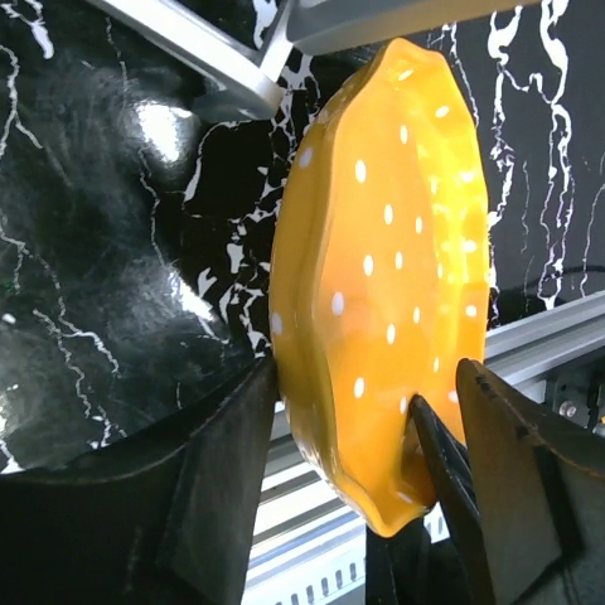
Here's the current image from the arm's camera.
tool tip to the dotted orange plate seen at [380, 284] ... 62 millimeters
